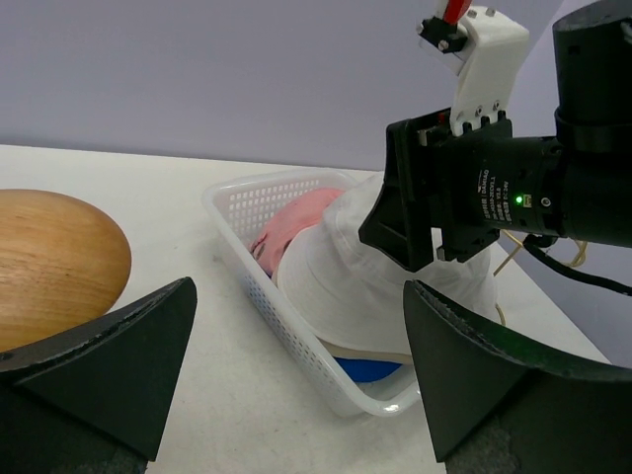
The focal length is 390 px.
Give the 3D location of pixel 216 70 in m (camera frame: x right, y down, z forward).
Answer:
(-0.157, -0.277, 0.626)

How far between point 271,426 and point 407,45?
0.67 metres

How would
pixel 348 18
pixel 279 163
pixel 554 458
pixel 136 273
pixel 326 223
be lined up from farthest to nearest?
pixel 279 163, pixel 348 18, pixel 136 273, pixel 326 223, pixel 554 458

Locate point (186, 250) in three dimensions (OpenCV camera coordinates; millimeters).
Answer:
(-179, 12, 543)

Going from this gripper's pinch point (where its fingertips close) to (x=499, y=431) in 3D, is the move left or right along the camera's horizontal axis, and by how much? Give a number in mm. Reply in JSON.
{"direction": "right", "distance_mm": 40}

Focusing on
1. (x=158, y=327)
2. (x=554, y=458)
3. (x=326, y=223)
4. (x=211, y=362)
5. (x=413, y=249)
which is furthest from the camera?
(x=211, y=362)

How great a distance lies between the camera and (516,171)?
0.21 m

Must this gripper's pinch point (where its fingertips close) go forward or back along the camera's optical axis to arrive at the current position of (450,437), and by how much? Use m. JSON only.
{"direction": "back", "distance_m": 0.050}

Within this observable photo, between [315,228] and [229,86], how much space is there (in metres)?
0.37

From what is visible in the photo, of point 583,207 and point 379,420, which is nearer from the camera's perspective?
point 583,207

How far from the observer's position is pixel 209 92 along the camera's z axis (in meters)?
0.65

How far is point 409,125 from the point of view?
0.753ft

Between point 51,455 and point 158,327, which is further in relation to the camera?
point 158,327

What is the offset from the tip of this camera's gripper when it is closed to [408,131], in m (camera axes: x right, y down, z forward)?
(0.061, -0.082, 0.080)

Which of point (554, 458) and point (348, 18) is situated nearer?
point (554, 458)

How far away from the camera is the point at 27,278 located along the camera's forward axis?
0.622 feet

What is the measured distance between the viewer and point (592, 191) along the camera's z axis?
0.18 meters

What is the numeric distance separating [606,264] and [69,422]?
0.89 meters

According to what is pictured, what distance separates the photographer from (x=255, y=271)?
0.41m

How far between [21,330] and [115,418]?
131mm

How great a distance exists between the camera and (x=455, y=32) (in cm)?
21.3

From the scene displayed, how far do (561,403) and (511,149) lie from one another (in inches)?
7.58

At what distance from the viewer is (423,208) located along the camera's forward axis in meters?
0.26

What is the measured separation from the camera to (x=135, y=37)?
552mm

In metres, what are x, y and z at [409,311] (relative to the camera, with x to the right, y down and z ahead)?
(0.035, 0.026, 0.142)

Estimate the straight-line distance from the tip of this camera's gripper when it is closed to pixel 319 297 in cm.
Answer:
26.0

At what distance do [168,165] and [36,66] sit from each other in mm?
222
